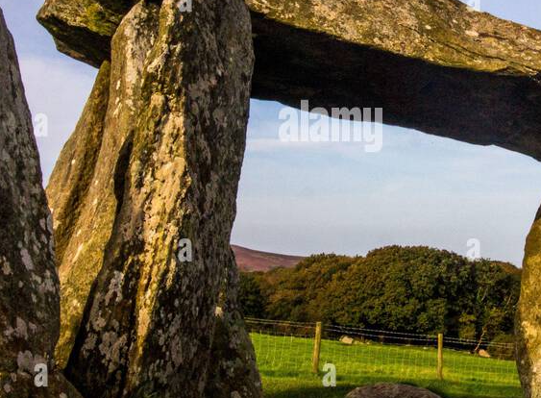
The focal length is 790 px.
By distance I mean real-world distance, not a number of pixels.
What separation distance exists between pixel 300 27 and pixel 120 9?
7.04ft

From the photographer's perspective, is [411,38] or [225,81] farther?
[411,38]

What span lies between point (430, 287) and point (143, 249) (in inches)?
1032

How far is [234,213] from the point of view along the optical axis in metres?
8.62

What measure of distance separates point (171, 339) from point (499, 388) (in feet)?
51.9

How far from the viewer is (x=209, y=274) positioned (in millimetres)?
8022

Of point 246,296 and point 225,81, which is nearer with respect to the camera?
point 225,81

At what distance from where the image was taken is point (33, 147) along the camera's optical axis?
258 inches

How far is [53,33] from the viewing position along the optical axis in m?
10.2

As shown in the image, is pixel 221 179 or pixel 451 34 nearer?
pixel 221 179

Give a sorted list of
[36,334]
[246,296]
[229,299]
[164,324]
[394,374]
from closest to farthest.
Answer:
[36,334]
[164,324]
[229,299]
[394,374]
[246,296]

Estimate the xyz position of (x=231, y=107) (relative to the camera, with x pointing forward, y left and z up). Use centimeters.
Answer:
(844, 41, 98)

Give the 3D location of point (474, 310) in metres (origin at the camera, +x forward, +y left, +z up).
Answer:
(32.51, -8.44, -4.58)

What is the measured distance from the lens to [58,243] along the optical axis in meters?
9.02

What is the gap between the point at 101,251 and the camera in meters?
7.61

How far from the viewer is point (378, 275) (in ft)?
110

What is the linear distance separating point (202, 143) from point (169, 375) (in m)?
2.23

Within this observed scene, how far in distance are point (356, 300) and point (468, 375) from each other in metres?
10.3

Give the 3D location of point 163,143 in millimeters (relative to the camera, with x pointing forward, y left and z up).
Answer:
(7699, 1013, 535)

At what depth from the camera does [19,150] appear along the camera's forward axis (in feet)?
20.9

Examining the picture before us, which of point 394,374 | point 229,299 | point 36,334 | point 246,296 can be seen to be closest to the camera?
point 36,334

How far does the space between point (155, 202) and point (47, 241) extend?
52.3 inches

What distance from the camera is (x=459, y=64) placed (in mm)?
10497
